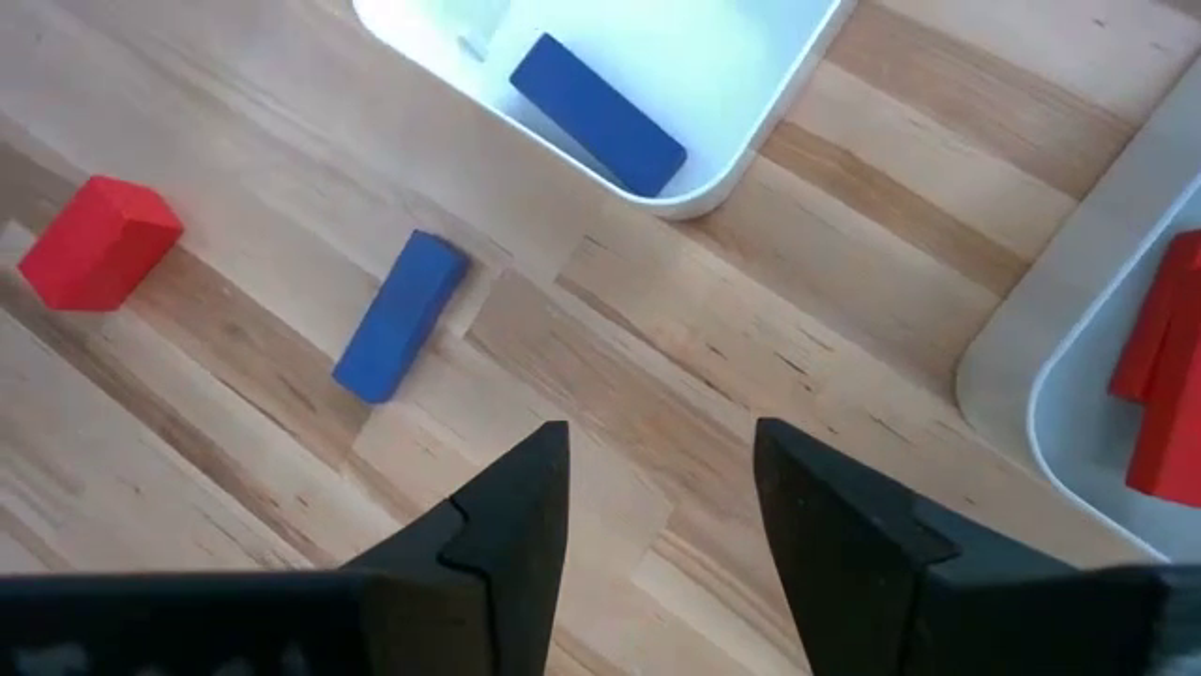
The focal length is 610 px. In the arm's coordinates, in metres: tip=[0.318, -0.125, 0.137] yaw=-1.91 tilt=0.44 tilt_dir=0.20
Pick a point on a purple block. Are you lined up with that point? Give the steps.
Purple block: pixel (597, 113)
Where the gripper would land: (721, 390)
Offset right in the picture ≈ -0.046 m
Offset up in the picture ≈ 0.110 m
Picture right, in the arm's axes = (cos(yaw), sin(yaw)) = (cos(-1.91), sin(-1.91)) = (-0.333, -0.943)
Picture up, in the arm's axes = (-sin(yaw), cos(yaw)) = (0.943, -0.333)
Move = offset right × picture right + offset up × picture up = -0.046 × (-0.333, -0.943) + 0.110 × (0.943, -0.333) = (0.119, 0.007) m
New position = tip + move = (0.318, -0.125) + (0.119, 0.007) = (0.437, -0.118) m
Distance to move = √(0.119² + 0.007²) = 0.119 m
Lined up (within 0.02 m)? 0.119 ≥ 0.02, so no
